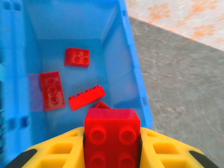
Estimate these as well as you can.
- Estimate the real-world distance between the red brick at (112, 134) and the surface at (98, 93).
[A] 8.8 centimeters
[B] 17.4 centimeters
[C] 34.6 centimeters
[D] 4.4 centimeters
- B
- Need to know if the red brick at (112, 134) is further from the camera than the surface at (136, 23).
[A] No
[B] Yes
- A
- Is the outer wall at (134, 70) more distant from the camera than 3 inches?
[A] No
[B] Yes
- B
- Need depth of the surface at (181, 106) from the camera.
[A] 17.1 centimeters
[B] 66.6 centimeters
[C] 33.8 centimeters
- C
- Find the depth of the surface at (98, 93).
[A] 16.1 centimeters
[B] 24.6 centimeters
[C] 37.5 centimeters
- B
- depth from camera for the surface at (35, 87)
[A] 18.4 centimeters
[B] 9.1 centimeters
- A
